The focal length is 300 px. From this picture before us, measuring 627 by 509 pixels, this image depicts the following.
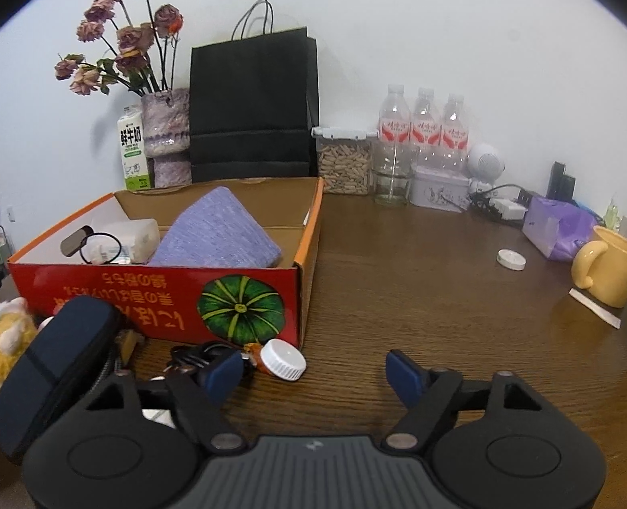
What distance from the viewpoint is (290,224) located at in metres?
0.401

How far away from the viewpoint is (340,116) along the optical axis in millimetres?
596

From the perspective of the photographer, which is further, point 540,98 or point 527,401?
point 540,98

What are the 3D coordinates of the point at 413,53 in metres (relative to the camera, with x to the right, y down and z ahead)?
(0.205, -0.430, 0.497)

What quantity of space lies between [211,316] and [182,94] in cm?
56.4

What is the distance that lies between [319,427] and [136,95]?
2.901ft

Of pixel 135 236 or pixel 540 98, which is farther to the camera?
pixel 540 98

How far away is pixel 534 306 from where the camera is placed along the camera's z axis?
245 millimetres

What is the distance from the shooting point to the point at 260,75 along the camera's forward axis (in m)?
0.481

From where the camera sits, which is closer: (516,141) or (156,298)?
(156,298)

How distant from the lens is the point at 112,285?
0.184 meters

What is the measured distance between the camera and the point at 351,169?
0.538m

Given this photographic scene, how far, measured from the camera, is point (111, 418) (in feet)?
0.167

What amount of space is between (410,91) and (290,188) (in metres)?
0.385

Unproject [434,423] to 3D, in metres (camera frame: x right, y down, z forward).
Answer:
(0.029, 0.040, 0.059)

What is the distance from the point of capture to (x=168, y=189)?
388 millimetres

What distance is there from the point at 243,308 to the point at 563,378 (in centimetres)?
25.6
